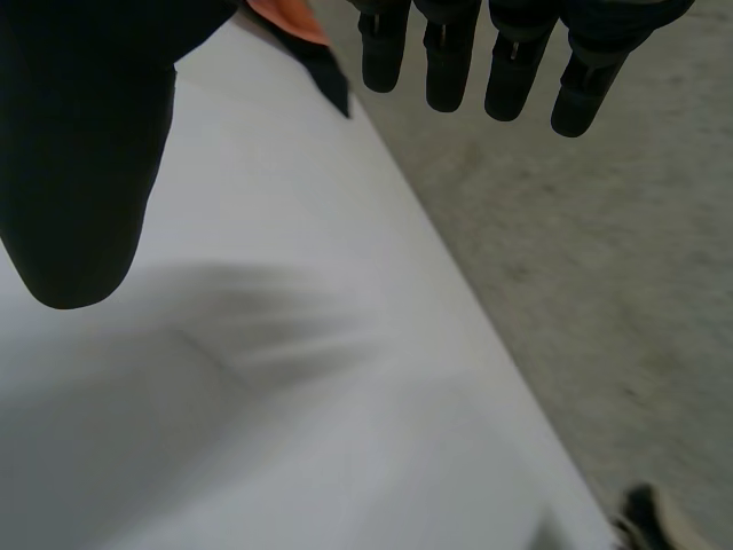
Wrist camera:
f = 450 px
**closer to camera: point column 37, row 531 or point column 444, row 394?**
point column 37, row 531

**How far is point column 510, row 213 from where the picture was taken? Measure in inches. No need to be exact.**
25 inches

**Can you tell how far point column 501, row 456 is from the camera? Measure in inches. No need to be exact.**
16 inches

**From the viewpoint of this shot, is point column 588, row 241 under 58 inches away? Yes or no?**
yes

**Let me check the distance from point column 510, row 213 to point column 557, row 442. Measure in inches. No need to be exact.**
12 inches

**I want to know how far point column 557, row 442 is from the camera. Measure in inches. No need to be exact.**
23 inches

